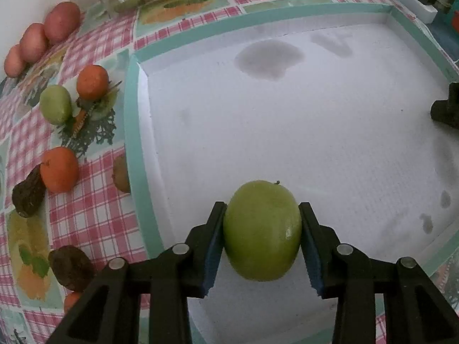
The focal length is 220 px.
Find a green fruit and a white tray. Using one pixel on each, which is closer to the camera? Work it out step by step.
Green fruit: pixel (262, 217), depth ≈ 9.1 cm
White tray: pixel (318, 99), depth ≈ 16.1 cm
Compare the depths: 9.1 < 16.1
Closer: green fruit
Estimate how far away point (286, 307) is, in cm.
10.6
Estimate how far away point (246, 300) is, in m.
0.11
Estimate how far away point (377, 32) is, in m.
0.20
